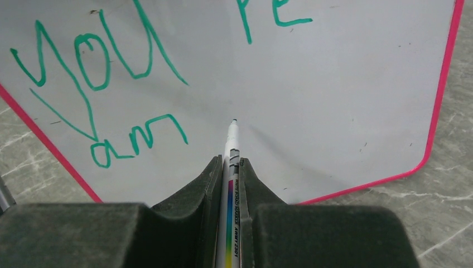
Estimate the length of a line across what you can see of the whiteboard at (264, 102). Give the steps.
Actual size ≈ 36.1 cm
Edges: (7, 102), (439, 102)
Apparent size = 439 - 7 = 432 px
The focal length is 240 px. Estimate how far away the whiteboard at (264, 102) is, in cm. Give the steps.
Distance = focal length · actual size / apparent size = 240 · 36.1 / 432 = 20.1 cm
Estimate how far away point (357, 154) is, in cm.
24.6
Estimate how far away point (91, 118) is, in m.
0.190
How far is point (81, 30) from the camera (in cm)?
15.7
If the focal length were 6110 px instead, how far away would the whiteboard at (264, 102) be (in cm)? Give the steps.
Distance = focal length · actual size / apparent size = 6110 · 36.1 / 432 = 510.6 cm
